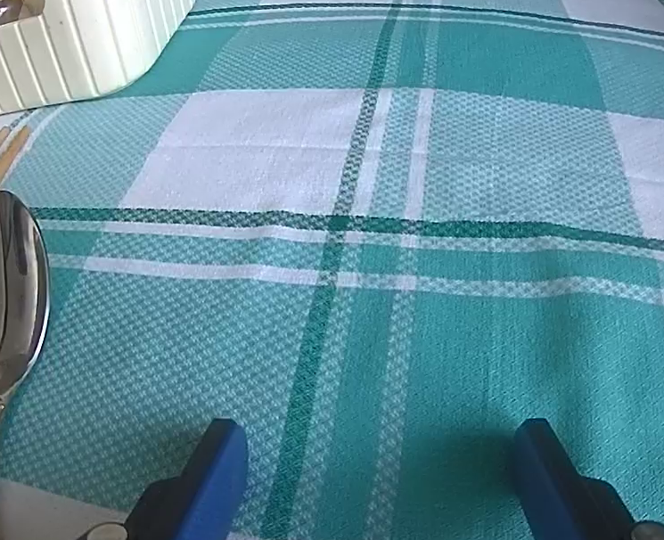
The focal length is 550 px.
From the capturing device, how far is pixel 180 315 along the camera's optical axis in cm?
14.9

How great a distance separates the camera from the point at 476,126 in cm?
19.6

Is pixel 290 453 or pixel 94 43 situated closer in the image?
pixel 290 453

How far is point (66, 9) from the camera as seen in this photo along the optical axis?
197 mm

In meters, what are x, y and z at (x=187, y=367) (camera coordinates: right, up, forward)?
(-0.038, -0.025, 0.138)

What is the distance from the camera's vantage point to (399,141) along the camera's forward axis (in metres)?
0.192

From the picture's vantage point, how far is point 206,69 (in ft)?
0.788

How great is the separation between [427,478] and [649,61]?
23.7 centimetres

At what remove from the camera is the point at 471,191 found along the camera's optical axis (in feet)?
0.567

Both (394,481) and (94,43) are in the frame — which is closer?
(394,481)

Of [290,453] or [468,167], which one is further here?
[468,167]

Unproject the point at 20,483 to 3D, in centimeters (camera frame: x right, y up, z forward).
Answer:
(-8.1, -5.4, 11.7)

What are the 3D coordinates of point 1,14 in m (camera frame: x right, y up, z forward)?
(-0.151, 0.114, 0.194)

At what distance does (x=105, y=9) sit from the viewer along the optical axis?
20.6cm

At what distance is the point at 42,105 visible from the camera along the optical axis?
235 millimetres

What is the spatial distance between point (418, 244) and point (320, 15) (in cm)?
17.4

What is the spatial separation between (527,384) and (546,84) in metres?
0.147

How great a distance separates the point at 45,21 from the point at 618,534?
263mm

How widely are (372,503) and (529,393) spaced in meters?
0.046

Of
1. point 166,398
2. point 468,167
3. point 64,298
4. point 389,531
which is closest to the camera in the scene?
point 389,531

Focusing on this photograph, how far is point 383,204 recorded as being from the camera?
0.172 metres

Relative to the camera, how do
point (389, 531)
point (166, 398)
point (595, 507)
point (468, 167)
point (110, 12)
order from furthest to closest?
1. point (110, 12)
2. point (468, 167)
3. point (166, 398)
4. point (389, 531)
5. point (595, 507)

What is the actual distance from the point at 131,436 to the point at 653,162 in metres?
0.196
